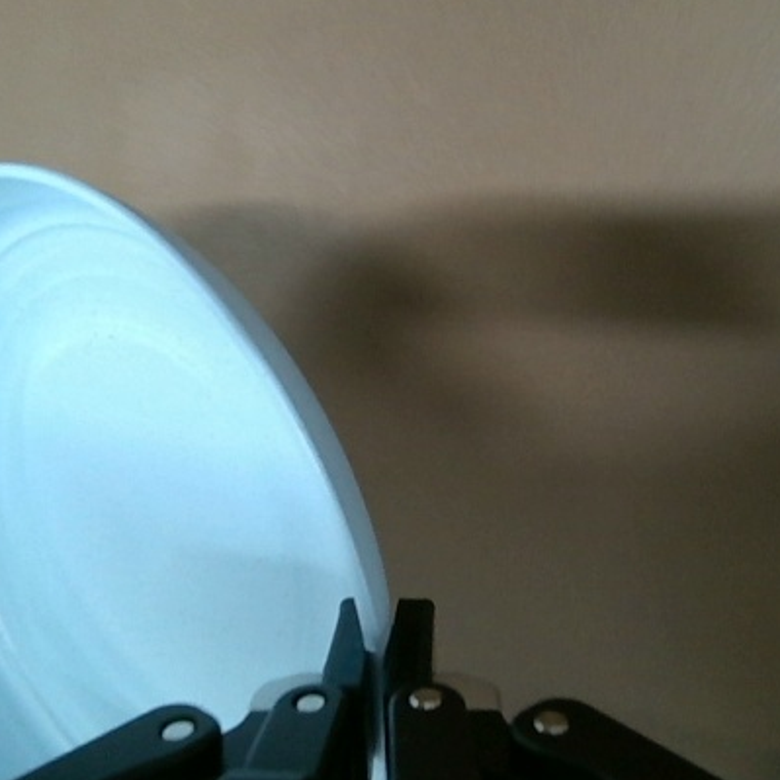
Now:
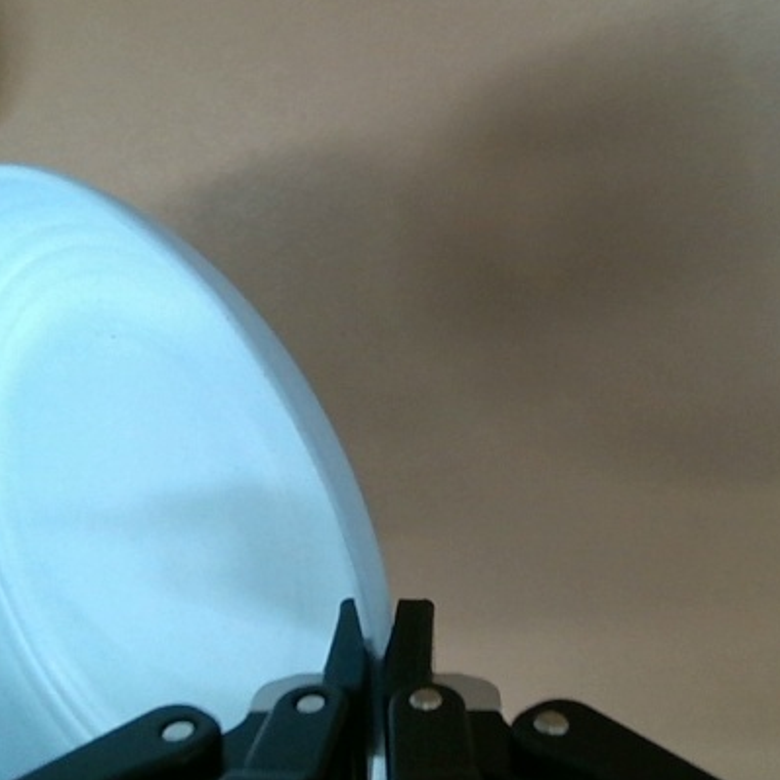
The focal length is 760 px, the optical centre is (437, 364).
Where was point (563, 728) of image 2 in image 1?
on the gripper
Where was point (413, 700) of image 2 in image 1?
on the gripper
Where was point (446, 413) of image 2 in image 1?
out of view
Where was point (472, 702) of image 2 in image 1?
on the gripper
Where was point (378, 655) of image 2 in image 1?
on the gripper
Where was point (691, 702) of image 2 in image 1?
hidden
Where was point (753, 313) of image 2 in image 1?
hidden
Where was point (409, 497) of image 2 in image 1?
out of view
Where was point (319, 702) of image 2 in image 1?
on the gripper
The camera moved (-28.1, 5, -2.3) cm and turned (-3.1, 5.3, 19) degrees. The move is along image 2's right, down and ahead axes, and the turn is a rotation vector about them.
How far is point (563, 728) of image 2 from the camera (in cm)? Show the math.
Match in image 1: it moves with the camera, so can't triangulate
Depth by eye ≈ 10.6 cm
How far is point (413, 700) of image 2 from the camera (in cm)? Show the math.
Match in image 1: it moves with the camera, so can't triangulate
Depth by eye ≈ 11.7 cm
